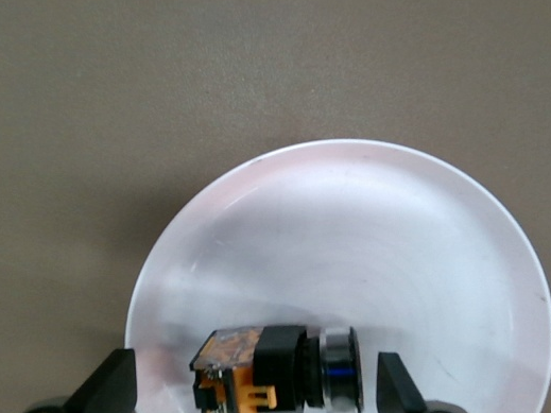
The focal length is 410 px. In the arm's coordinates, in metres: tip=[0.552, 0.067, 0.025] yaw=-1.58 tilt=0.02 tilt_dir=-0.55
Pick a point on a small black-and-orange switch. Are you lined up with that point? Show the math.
Small black-and-orange switch: pixel (274, 374)
Spot straight below the gripper: (259, 362)
Gap right in the image ≈ 0.006 m
Gap up in the image ≈ -0.003 m
Image right, in the arm's axes = (cos(yaw), sin(yaw)) = (cos(-1.58), sin(-1.58)) = (-0.009, -1.000)
Image up, in the arm's axes = (-sin(yaw), cos(yaw)) = (1.000, -0.009)
Move = gap right × image right + gap up × image up = 0.006 × (-0.009, -1.000) + (-0.003) × (1.000, -0.009) = (-0.003, -0.006) m
Goal = tip + move = (0.552, 0.067) + (-0.003, -0.006) = (0.549, 0.061) m
Length of the move = √((-0.003)² + (-0.006)²) = 0.007 m
Lined up (within 0.02 m)? 0.007 < 0.02, so yes
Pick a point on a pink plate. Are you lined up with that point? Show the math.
Pink plate: pixel (392, 231)
Spot straight below the gripper: (259, 362)
Gap right in the image ≈ 0.060 m
Gap up in the image ≈ 0.048 m
Image right, in the arm's axes = (cos(yaw), sin(yaw)) = (cos(-1.58), sin(-1.58)) = (-0.009, -1.000)
Image up, in the arm's axes = (-sin(yaw), cos(yaw)) = (1.000, -0.009)
Move = gap right × image right + gap up × image up = 0.060 × (-0.009, -1.000) + 0.048 × (1.000, -0.009) = (0.047, -0.060) m
Goal = tip + move = (0.552, 0.067) + (0.047, -0.060) = (0.599, 0.007) m
Length of the move = √(0.047² + (-0.060)²) = 0.076 m
Lined up (within 0.02 m)? 0.076 ≥ 0.02, so no
